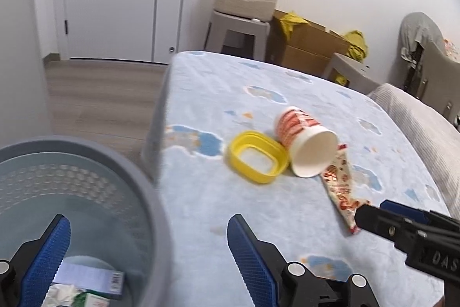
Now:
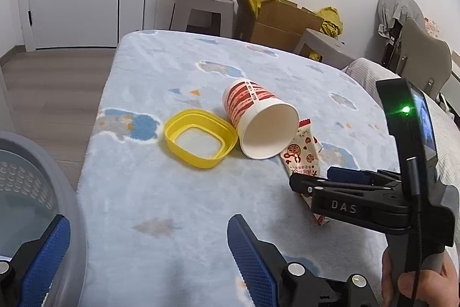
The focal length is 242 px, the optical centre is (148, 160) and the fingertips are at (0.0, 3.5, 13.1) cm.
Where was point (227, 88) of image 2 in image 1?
[278, 113]
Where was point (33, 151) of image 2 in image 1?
[115, 158]
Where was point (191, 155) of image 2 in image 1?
[253, 171]
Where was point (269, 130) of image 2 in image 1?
[314, 153]
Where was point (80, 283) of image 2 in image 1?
[170, 277]
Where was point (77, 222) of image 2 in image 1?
[163, 225]
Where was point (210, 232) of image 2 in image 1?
[270, 237]
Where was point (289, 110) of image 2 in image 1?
[331, 137]
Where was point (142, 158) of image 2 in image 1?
[212, 172]
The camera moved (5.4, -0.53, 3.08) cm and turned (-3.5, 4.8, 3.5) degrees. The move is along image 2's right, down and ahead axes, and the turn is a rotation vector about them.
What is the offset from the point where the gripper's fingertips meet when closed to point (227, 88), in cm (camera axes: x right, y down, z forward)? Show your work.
In image 1: (278, 113)
Lens distortion: too large to triangulate
Depth by eye ≈ 27.1 cm
Right of the camera ≈ 9.5 cm
Down from the camera ≈ -8.8 cm
Offset = (right, down, depth) − fingertips = (9.5, -8.8, 27.1) − (0.0, 3.5, 13.1) = (9.5, -12.3, 14.0) cm
Is that point where the fingertips would close? no
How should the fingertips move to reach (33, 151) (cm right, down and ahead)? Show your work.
In image 1: (115, 158)
Lens distortion: too large to triangulate
Depth by eye ≈ 20.9 cm
Right of the camera ≈ -10.8 cm
Down from the camera ≈ -0.9 cm
Offset = (right, down, depth) − fingertips = (-10.8, -0.9, 20.9) − (0.0, 3.5, 13.1) = (-10.8, -4.4, 7.8) cm
Is that point where the fingertips would close? no
